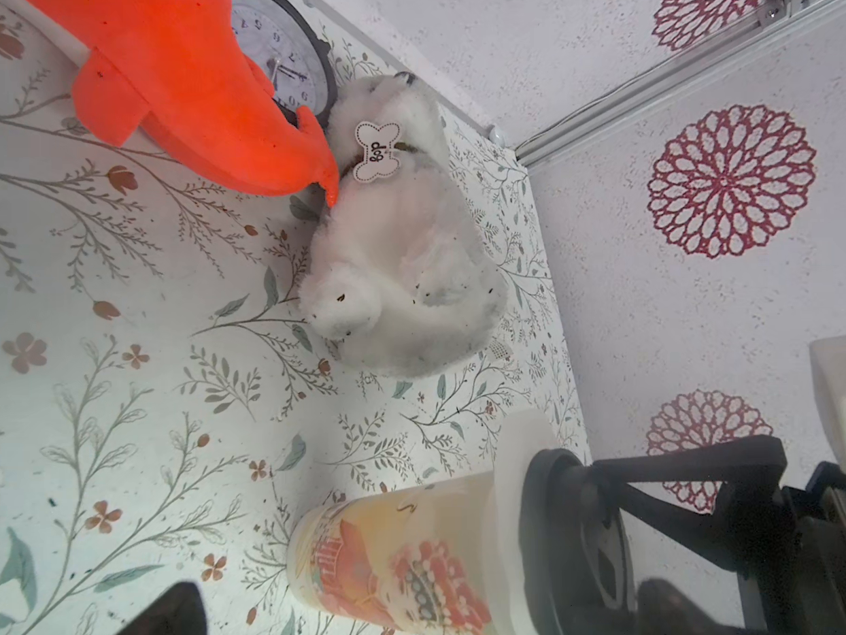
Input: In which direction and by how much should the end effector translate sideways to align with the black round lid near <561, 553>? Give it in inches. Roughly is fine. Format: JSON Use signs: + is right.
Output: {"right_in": 2}
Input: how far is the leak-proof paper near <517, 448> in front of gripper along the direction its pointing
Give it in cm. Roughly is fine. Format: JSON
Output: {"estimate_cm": 10}
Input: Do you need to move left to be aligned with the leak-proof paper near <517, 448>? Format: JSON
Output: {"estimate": false}
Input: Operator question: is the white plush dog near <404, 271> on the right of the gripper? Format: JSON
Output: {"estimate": false}
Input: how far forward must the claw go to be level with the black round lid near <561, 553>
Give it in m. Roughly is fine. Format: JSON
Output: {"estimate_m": 0.07}
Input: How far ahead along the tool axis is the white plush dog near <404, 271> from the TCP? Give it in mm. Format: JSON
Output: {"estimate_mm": 204}
